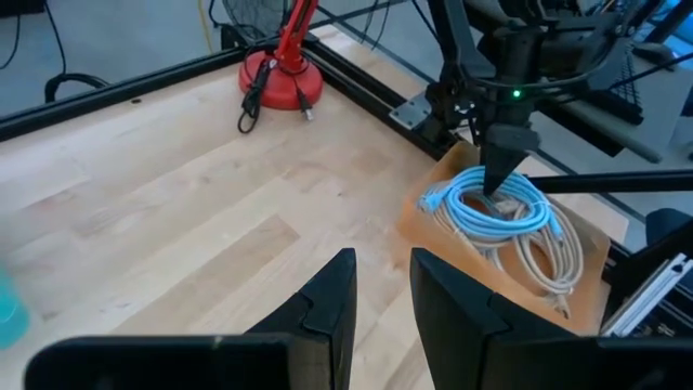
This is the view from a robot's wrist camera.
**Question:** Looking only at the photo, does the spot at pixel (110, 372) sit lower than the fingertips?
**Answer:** Yes.

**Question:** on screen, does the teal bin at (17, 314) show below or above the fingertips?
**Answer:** Below.

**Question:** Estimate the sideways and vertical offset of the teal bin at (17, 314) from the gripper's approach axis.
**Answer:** 0.31 m left, 0.15 m down.

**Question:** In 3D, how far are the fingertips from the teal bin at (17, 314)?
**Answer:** Approx. 0.38 m.

